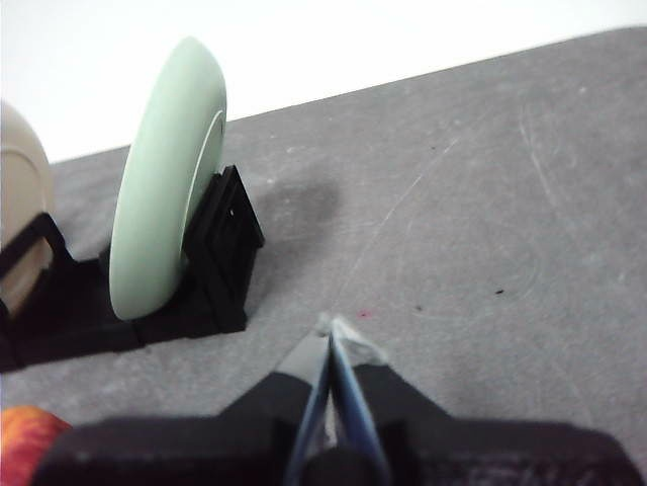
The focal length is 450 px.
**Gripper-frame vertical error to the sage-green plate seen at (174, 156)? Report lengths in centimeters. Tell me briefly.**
It's 2.6 cm up.

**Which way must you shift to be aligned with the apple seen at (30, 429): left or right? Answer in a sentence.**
Relative to the end effector, the apple seen at (30, 429) falls on the left.

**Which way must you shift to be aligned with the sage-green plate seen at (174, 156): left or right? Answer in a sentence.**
Relative to the end effector, the sage-green plate seen at (174, 156) falls on the left.

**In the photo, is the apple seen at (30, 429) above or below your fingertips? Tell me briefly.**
In the photo, the apple seen at (30, 429) is below the fingertips.

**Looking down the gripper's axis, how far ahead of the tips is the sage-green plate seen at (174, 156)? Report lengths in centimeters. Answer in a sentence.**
The gripper's remaining advance to be level with the sage-green plate seen at (174, 156) is 13.4 cm.

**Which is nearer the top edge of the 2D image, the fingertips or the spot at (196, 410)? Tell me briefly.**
The fingertips are nearer the top of the 2D image than the spot at (196, 410).

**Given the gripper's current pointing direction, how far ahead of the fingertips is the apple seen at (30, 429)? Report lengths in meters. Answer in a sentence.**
Looking down the gripper's axis, the fingertips are behind the apple seen at (30, 429) by 0.046 m.

